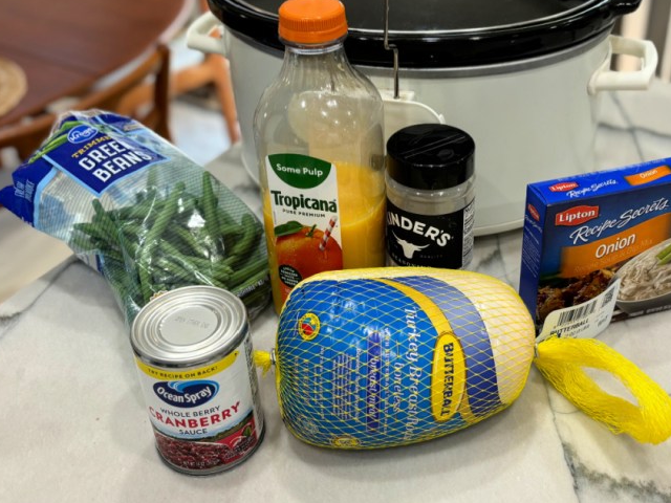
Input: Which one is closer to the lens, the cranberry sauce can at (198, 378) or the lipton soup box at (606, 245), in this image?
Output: The cranberry sauce can
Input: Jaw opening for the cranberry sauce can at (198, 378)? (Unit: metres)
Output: Approximately 0.069 metres
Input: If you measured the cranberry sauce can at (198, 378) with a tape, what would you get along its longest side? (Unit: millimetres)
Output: Approximately 113 millimetres
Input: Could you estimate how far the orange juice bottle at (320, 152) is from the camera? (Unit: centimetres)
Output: Approximately 71.7 centimetres
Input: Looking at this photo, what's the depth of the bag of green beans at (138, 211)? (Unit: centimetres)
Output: Approximately 75.9 centimetres
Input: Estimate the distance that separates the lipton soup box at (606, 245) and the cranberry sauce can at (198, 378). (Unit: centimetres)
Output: Approximately 29.1 centimetres
